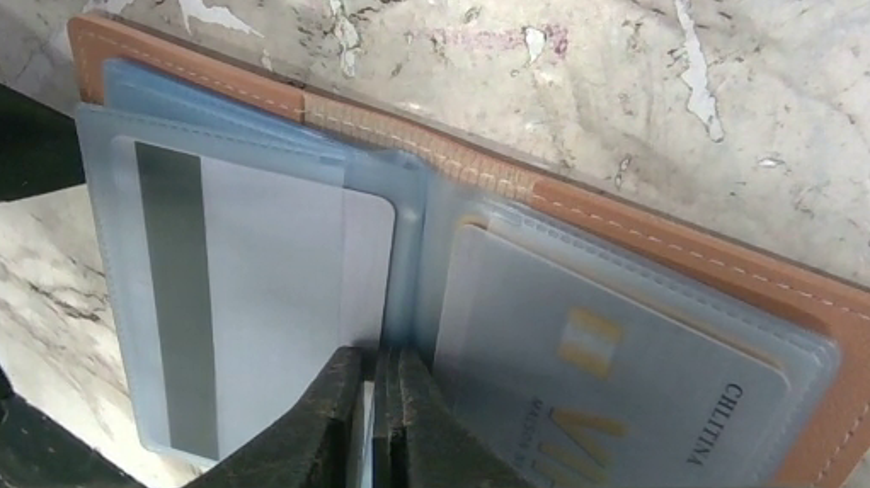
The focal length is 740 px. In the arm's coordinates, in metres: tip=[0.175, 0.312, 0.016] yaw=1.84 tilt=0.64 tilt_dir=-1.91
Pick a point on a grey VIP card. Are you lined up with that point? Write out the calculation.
Grey VIP card: at (612, 400)
Going straight down, the gripper lands at: (391, 345)
Error right in the picture: about 0.047 m
Error up in the picture: about 0.008 m, after correcting for the viewing angle (in raw pixels, the point is below the landing spot)
Picture right, in the arm's axes = (cos(yaw), sin(yaw)) = (cos(1.84), sin(1.84)) = (-0.266, 0.964)
Picture up, in the arm's axes = (-sin(yaw), cos(yaw)) = (-0.964, -0.266)
Move = error right * picture right + error up * picture up = 0.047 * (-0.266, 0.964) + 0.008 * (-0.964, -0.266) = (-0.020, 0.043) m
New position = tip + move = (0.175, 0.312) + (-0.020, 0.043) = (0.155, 0.355) m
Length of the move = sqrt((-0.020)^2 + 0.043^2) = 0.047 m
Lined up (within 0.02 m)? 0.047 >= 0.02, so no
